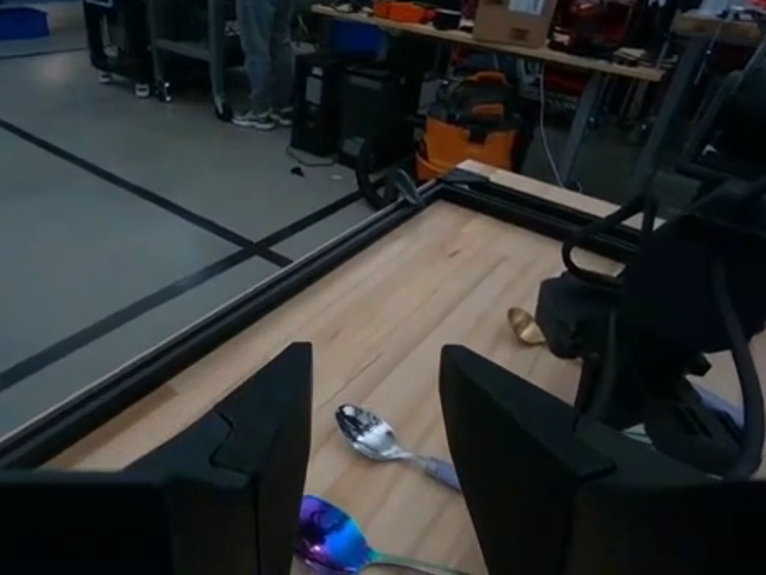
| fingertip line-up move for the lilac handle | 6.0 centimetres right and 19.6 centimetres down |
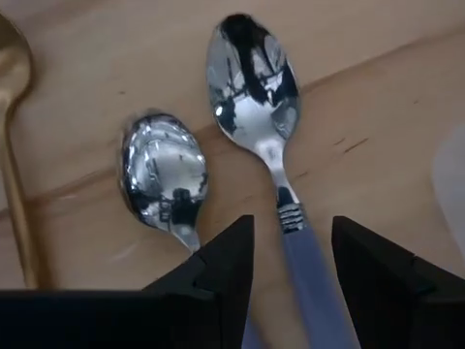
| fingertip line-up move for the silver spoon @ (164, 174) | 4.9 centimetres left and 1.7 centimetres up |
